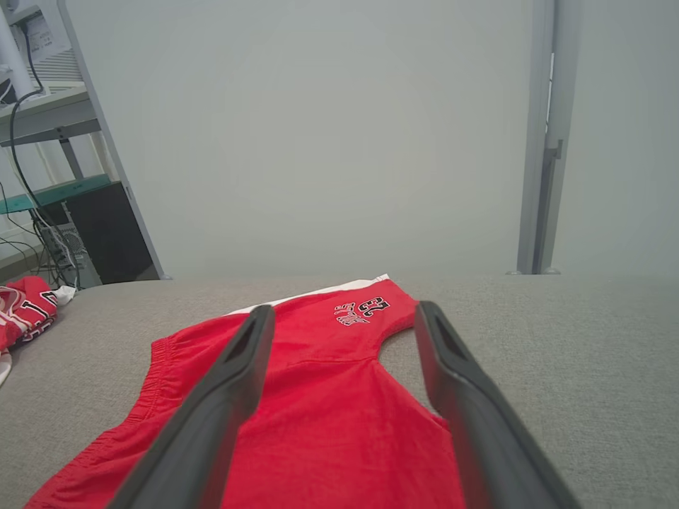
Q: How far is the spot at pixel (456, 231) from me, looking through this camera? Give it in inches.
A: 28.4 in
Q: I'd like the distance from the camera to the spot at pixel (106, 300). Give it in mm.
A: 565 mm
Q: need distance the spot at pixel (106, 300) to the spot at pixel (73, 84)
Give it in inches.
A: 33.4 in
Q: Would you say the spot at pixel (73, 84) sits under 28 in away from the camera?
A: no
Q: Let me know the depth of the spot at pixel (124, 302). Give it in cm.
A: 53.6 cm
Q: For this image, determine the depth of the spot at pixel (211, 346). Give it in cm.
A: 32.9 cm
